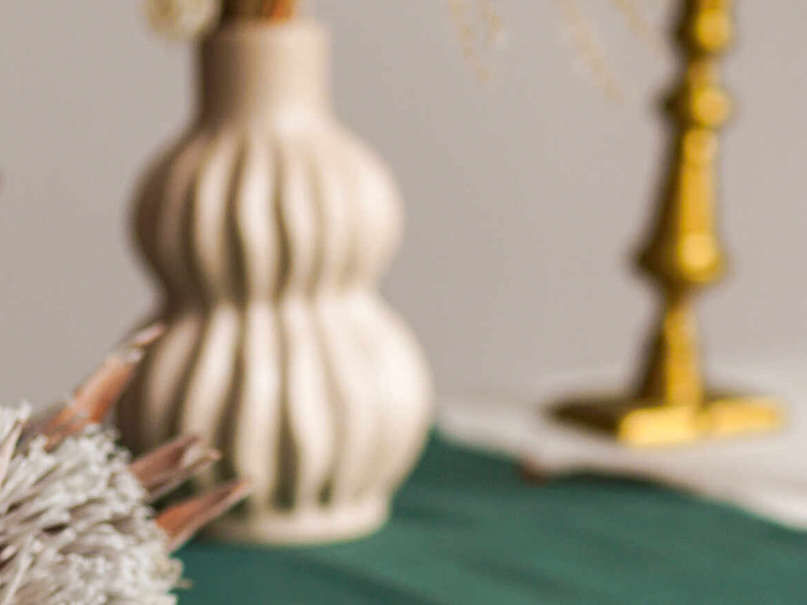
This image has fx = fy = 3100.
How big is the white ceramic ribbed vase along its longest side (meters)? -> Roughly 0.19 meters at its longest.
Tell me how long the candlestick base is, end to end. (in meters) -> It's 0.10 meters long.
How far is the brass candlestick holder near (686, 230) located from the candlestick base near (671, 417) (meters)? -> It's about 0.09 meters.
